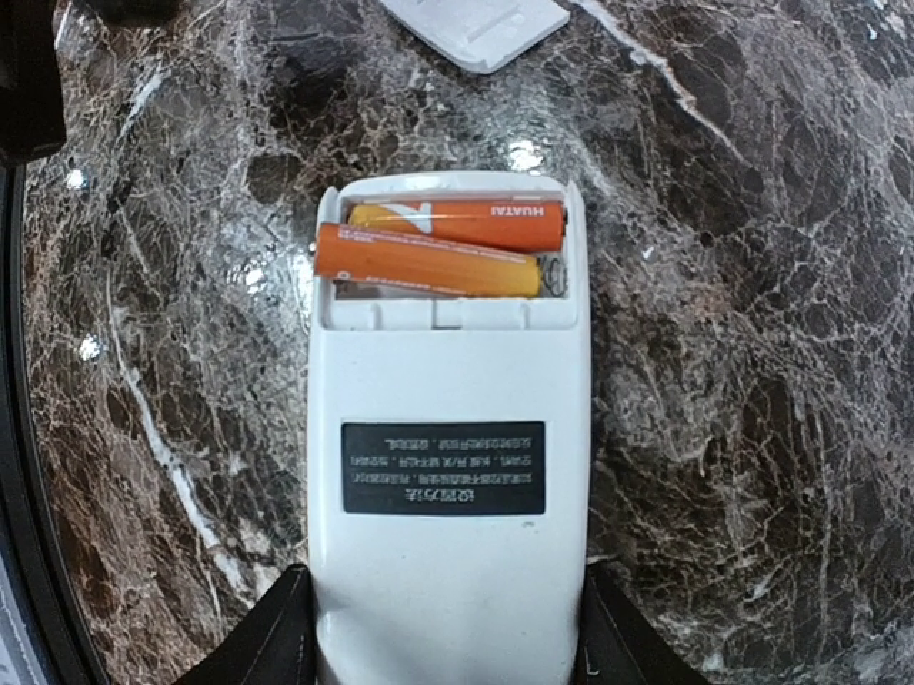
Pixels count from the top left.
To reach the battery at (521, 227), the hand has to go right.
Only counting the approach direction, the battery at (521, 227) is forward of the fingertip plane by 3.1 cm.
